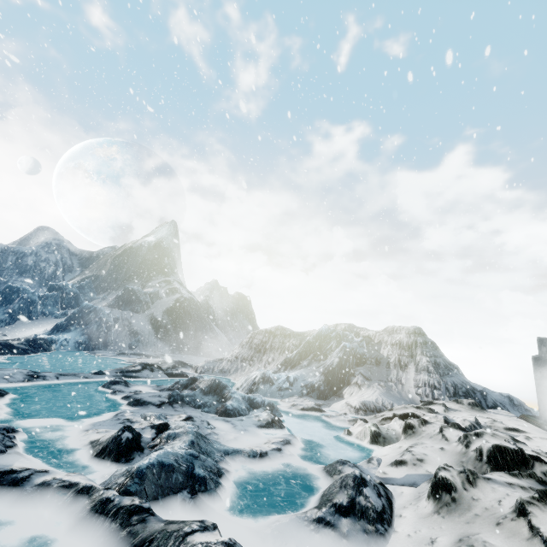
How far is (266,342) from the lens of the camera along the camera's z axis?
87.7ft

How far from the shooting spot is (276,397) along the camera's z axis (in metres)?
15.8

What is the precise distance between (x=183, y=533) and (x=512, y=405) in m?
21.4

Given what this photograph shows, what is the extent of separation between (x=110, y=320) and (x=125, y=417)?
34732 mm

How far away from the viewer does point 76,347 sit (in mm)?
32000

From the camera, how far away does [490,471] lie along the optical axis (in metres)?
5.92

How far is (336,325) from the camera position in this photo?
27109mm

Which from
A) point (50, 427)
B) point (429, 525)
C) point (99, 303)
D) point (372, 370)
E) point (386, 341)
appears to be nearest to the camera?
point (429, 525)

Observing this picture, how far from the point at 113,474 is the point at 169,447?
1.28 m

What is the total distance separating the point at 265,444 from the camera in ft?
26.0

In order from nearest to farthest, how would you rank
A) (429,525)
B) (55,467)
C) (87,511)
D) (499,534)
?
(499,534), (87,511), (429,525), (55,467)

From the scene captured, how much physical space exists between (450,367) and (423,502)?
15.8 metres

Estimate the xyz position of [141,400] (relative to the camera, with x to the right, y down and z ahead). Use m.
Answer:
(-5.14, 4.94, 10.65)

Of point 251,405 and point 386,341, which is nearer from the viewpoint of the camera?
point 251,405

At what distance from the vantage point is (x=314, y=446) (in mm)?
8930

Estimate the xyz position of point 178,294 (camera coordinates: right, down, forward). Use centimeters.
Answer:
(-1861, 409, 5341)

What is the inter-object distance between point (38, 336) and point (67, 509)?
35.3 meters

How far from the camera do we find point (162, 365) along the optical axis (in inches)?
982

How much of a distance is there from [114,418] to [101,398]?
186 inches

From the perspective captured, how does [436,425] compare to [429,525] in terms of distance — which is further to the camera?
[436,425]

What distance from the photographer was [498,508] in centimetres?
420

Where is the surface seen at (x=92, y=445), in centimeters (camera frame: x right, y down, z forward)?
(-425, 405, 643)

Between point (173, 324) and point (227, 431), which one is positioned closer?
point (227, 431)
